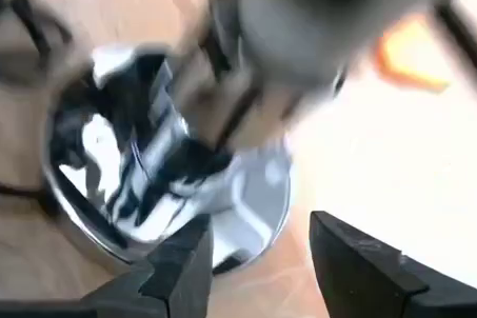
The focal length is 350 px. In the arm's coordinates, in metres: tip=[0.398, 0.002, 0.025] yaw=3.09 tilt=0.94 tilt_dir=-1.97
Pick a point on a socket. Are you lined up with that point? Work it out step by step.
Socket: pixel (162, 186)
Spot straight below the gripper: (220, 262)
Offset right in the picture ~ -0.027 m
Offset up in the picture ~ 0.025 m
Picture right, in the arm's axes = (cos(yaw), sin(yaw)) = (cos(3.09), sin(3.09)) = (-0.999, 0.052)
Picture up, in the arm's axes = (-sin(yaw), cos(yaw)) = (-0.052, -0.999)
Move = offset right * picture right + offset up * picture up = -0.027 * (-0.999, 0.052) + 0.025 * (-0.052, -0.999) = (0.026, -0.026) m
Goal = tip + move = (0.398, 0.002) + (0.026, -0.026) = (0.424, -0.024) m
Distance to move = sqrt(0.026**2 + (-0.026)**2) = 0.037 m
Lined up (within 0.02 m)? 0.037 >= 0.02, so no
